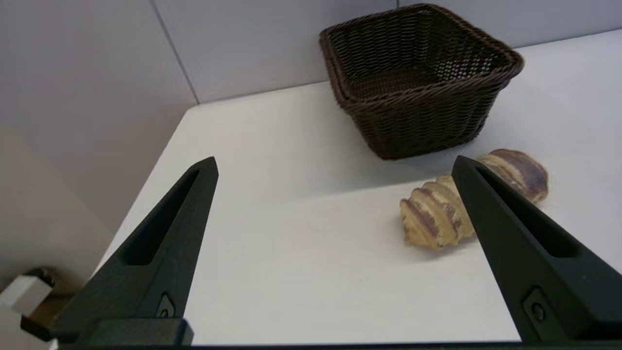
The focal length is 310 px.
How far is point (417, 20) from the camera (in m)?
0.525
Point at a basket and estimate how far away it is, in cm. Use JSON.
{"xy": [422, 71], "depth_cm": 54.5}
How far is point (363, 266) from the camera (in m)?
0.299
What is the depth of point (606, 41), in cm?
53.6
